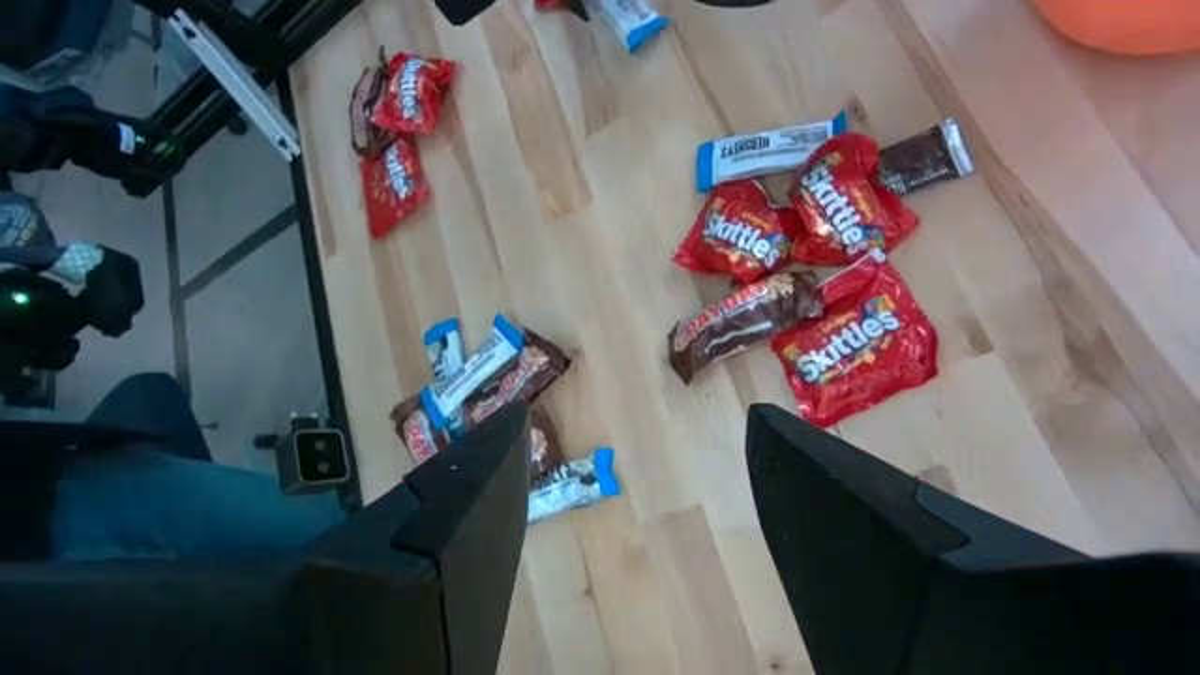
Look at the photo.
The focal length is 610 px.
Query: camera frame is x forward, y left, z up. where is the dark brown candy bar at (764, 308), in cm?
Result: (34.4, -9.4, 1.5)
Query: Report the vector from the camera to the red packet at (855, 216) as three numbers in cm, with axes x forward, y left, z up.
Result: (32.1, -13.6, 6.2)
